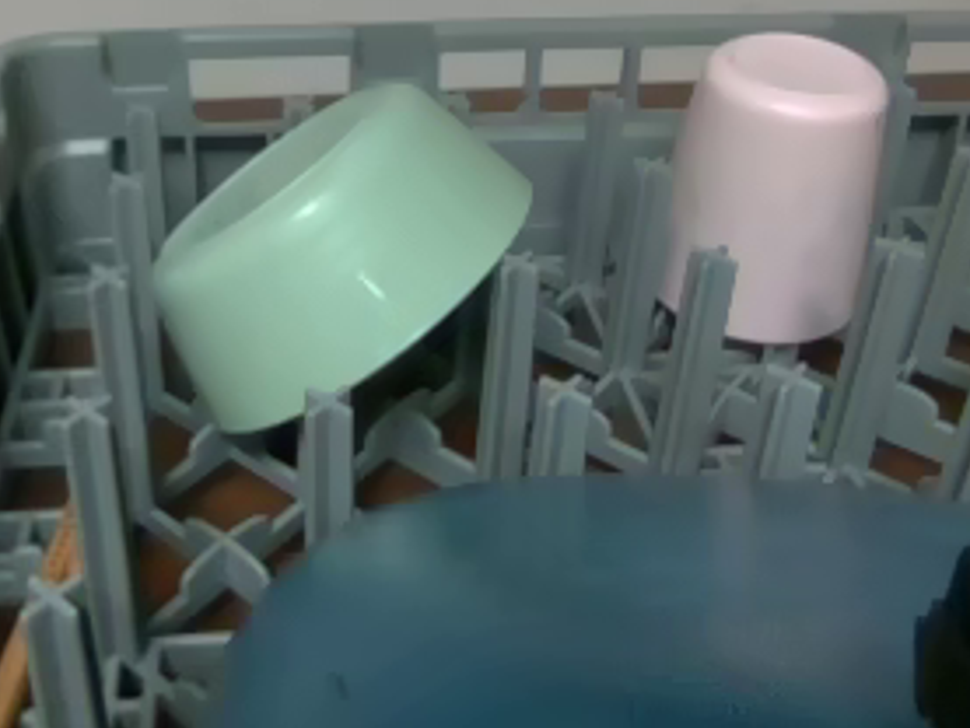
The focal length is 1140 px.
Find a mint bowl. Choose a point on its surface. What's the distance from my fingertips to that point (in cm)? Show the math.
Where the fingertips would meet: pixel (351, 649), depth ≈ 9.5 cm
Mint bowl: pixel (337, 257), depth ≈ 27.8 cm
Forward = object depth − fingertip depth = 27.8 − 9.5 = 18.3 cm
Right of the fingertips ≈ -0.4 cm
Down from the fingertips ≈ -2.9 cm
Total distance = √(forward² + right² + down²) = √(18.3² + (-0.4)² + (-2.9)²) = 18.5 cm
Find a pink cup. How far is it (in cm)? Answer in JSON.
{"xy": [782, 183], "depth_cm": 33.5}
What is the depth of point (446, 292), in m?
0.279
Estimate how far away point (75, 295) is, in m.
0.398
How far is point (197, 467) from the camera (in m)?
0.339
